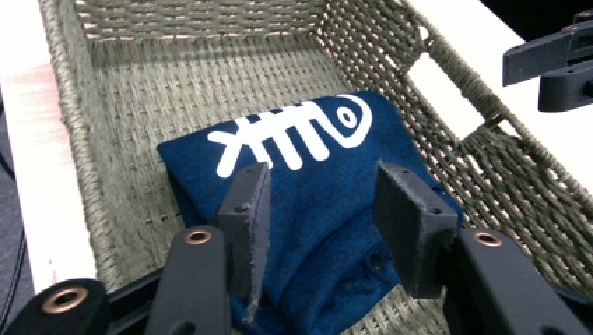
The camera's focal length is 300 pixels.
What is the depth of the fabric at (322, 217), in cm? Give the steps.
Real size ~ 15.5 cm
Opposite edges: (282, 108), (359, 316)
Apparent size = sqrt((359 - 282)**2 + (316 - 108)**2) = 222 px
Depth = focal length * real size / apparent size = 300 * 15.5 / 222 = 20.9 cm
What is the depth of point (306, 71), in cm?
35.1
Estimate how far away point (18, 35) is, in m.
0.27
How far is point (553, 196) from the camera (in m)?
0.20
